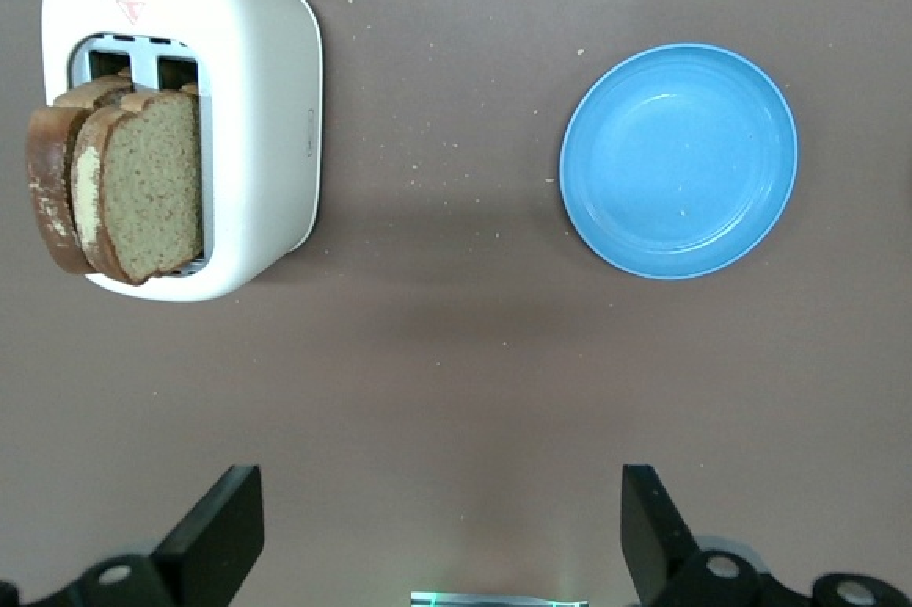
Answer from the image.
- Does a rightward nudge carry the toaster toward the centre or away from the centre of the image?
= toward the centre
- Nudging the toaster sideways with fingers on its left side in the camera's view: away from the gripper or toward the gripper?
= toward the gripper
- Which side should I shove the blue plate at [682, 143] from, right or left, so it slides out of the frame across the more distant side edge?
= right
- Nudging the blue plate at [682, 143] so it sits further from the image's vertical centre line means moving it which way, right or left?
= right
